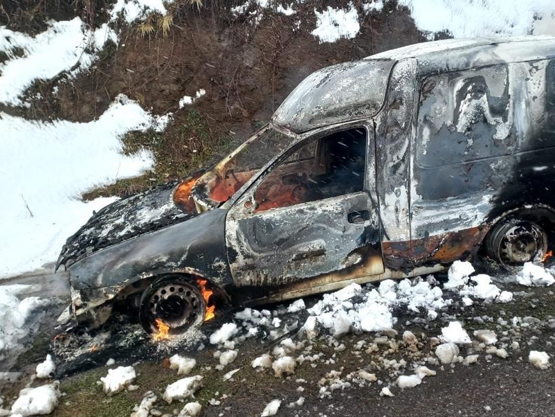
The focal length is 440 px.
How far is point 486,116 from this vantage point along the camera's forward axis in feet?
11.8

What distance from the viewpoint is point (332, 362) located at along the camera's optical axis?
326 centimetres

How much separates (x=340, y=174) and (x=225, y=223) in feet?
3.83

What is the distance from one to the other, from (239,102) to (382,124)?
4756 mm

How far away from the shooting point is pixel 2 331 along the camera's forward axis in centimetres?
425

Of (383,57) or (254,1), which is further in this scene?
(254,1)

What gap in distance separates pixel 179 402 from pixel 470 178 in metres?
2.84

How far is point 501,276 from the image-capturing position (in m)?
3.96

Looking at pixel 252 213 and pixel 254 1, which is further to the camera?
pixel 254 1

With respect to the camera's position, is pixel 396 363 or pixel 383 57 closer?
pixel 396 363

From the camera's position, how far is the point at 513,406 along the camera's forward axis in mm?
2639

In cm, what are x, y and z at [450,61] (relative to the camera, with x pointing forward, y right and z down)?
(353, 144, -122)

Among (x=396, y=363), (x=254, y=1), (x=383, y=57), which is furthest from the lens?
(x=254, y=1)

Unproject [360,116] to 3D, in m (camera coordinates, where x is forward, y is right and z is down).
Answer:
(3.60, 0.69, -0.77)

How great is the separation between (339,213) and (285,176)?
62cm

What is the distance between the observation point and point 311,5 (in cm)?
792

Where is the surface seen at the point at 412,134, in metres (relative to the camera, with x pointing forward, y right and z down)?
(3.56, 1.12, -0.61)

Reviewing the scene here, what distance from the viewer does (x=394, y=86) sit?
3.55m

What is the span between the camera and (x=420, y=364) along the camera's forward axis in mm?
3101

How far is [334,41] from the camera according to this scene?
25.7ft

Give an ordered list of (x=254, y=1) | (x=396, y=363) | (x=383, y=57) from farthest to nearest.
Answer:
(x=254, y=1), (x=383, y=57), (x=396, y=363)

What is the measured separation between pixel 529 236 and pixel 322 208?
2013mm

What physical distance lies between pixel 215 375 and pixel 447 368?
1662mm
